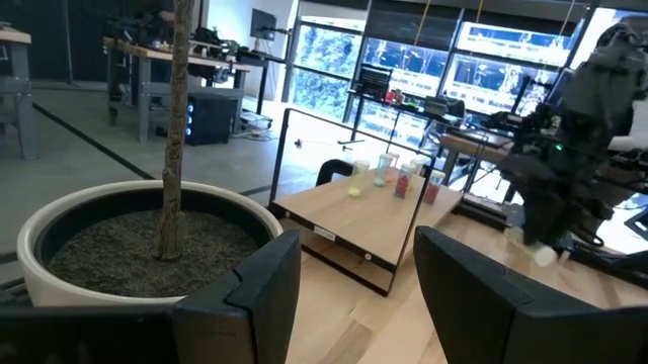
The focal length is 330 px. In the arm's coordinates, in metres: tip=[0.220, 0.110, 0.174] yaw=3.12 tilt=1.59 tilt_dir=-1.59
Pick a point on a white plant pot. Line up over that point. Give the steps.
White plant pot: at (53, 292)
Spot straight below the gripper: below the picture
Gap right in the picture ≈ -0.111 m
Gap up in the picture ≈ 0.014 m
Picture right, in the arm's axes = (cos(yaw), sin(yaw)) = (cos(3.12), sin(3.12)) = (-1.000, 0.022)
Picture up, in the arm's axes = (-sin(yaw), cos(yaw)) = (-0.022, -1.000)
Move = gap right × picture right + gap up × picture up = -0.111 × (-1.000, 0.022) + 0.014 × (-0.022, -1.000) = (0.111, -0.016) m
Target = tip + move = (0.220, 0.110) + (0.111, -0.016) = (0.331, 0.094) m
Length of the move = √(0.111² + (-0.016)²) = 0.112 m
Lined up to begin with (within 0.02 m)? 0.112 ≥ 0.02, so no
